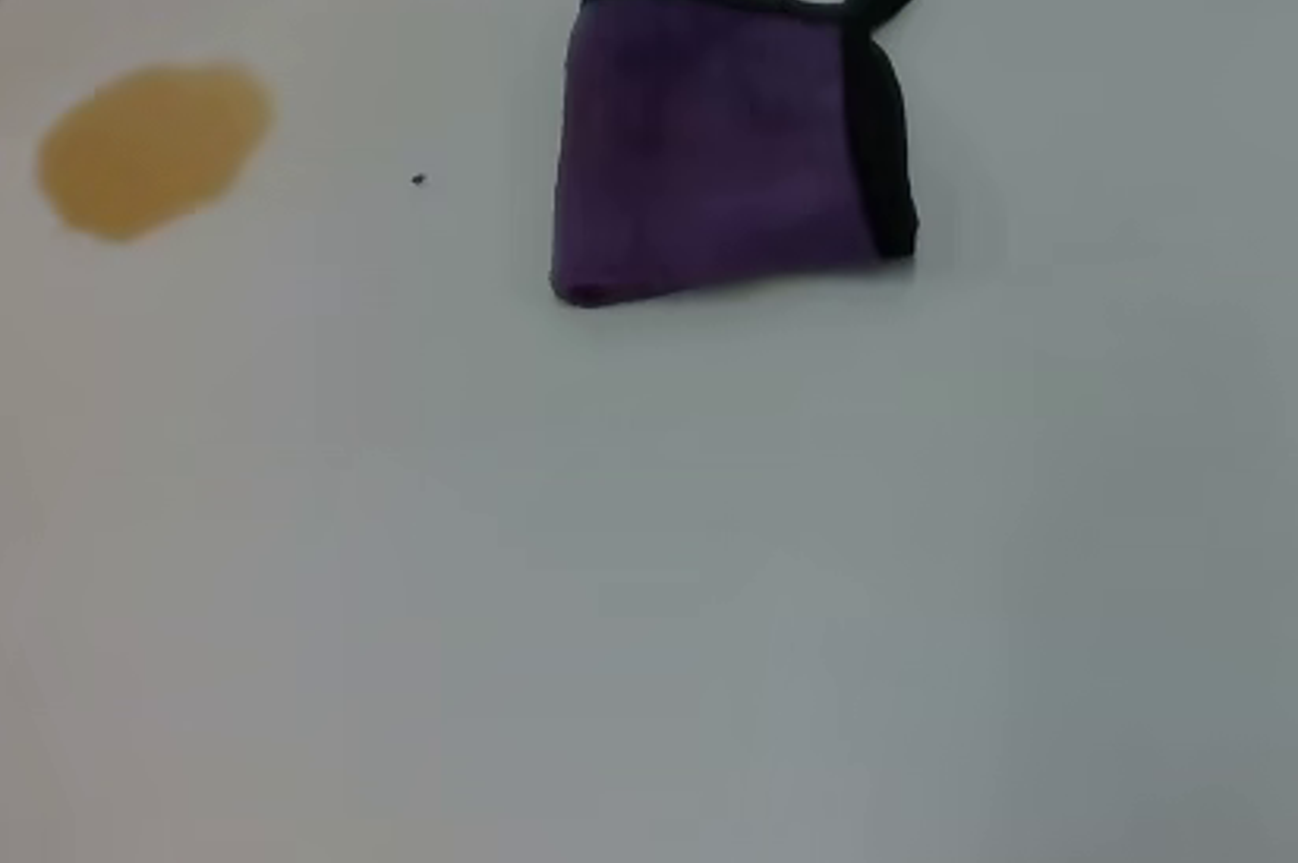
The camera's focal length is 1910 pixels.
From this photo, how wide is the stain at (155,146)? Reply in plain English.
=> The true width of the stain at (155,146) is 72mm.
